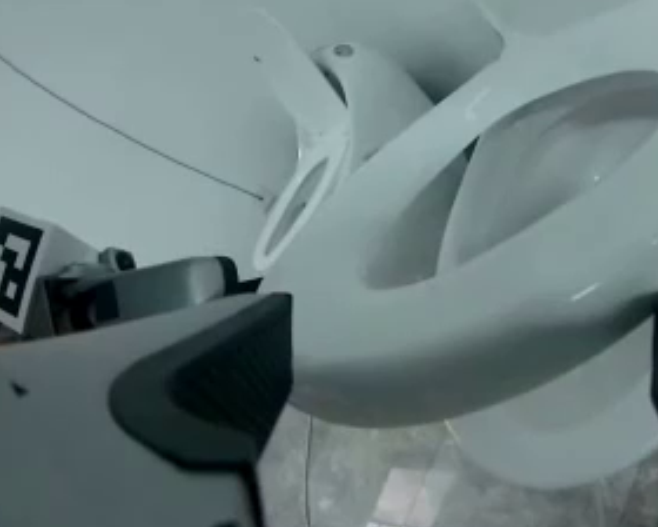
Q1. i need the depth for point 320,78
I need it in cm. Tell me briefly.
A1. Point 320,78 appears at a camera distance of 76.0 cm.

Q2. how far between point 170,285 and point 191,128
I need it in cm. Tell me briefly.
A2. Taking depth into account, point 170,285 and point 191,128 are 141.2 cm apart.

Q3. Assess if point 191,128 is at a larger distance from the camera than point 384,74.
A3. Yes

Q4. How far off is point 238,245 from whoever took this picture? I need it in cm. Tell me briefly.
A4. The camera sees point 238,245 at a depth of 156.7 cm.

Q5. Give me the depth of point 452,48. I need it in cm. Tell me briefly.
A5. Point 452,48 has a depth from the camera of 86.8 cm.

